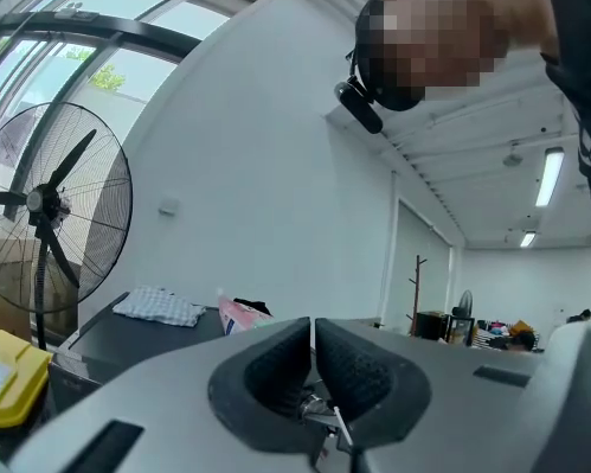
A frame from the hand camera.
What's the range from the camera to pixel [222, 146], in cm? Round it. 108 centimetres
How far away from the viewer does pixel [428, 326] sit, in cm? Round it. 231 centimetres
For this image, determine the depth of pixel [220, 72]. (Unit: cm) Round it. 103 centimetres
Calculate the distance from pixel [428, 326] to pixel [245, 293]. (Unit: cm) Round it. 294 centimetres
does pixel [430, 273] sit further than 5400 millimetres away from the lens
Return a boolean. false
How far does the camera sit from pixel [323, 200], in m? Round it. 1.51 metres
